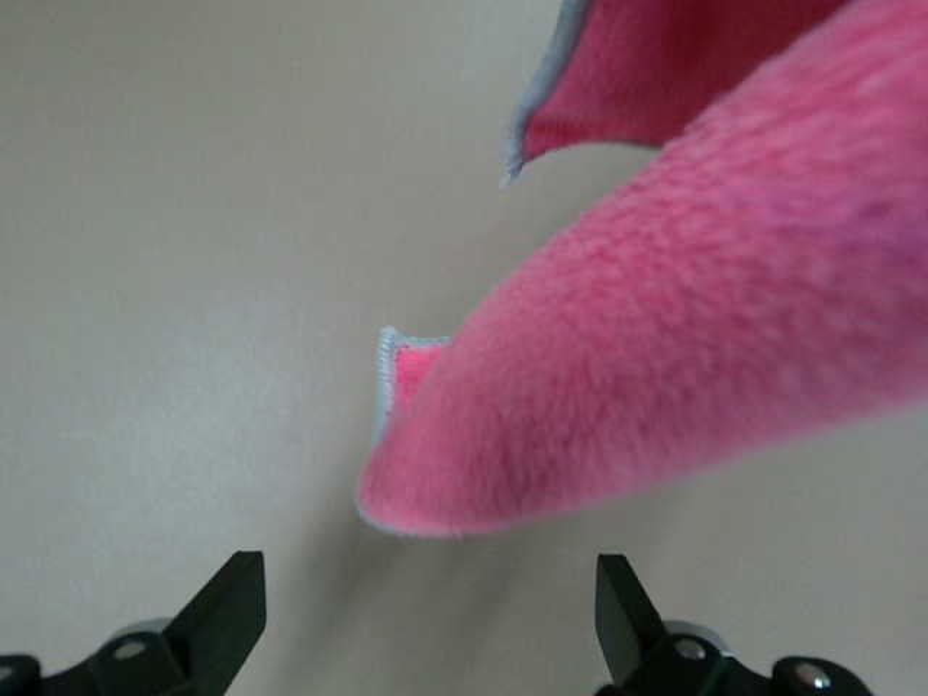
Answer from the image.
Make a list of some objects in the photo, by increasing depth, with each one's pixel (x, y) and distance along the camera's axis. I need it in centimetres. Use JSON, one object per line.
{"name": "pink cloth", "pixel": [763, 282], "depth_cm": 9.0}
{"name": "pink cloth", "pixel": [638, 71], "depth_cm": 15.0}
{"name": "pink cloth", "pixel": [412, 364], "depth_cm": 22.2}

